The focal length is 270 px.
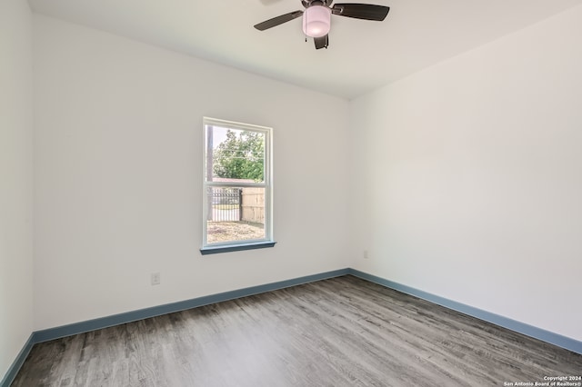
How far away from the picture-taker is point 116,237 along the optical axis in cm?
255

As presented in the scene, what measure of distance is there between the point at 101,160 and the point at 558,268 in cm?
416

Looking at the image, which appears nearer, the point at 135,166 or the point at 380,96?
the point at 135,166

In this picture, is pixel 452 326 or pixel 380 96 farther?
pixel 380 96

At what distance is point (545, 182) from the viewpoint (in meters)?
2.33

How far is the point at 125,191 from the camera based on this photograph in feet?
8.53

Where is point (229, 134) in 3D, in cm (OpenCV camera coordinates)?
(-76, -72, 329)

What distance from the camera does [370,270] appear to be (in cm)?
394

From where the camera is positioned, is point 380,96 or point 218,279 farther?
point 380,96

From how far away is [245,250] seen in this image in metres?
3.30

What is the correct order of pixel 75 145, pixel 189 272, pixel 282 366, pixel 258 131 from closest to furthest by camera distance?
pixel 282 366
pixel 75 145
pixel 189 272
pixel 258 131

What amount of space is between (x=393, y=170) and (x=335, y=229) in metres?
1.24

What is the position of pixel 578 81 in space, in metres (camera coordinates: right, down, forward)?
(2.34, -0.91, 2.17)

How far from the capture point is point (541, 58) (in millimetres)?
2352

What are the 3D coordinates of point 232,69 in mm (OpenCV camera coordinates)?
(-704, -1490, 3203)

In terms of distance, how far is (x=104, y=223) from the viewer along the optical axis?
8.21 feet

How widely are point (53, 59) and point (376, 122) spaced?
3.66 meters

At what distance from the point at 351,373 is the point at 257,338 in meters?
0.85

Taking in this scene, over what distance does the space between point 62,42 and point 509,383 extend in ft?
14.3

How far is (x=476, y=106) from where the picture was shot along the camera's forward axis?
2771mm

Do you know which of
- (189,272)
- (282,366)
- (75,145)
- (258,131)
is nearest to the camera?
(282,366)

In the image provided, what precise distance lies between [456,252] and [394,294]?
37.3 inches

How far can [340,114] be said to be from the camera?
4.23 m
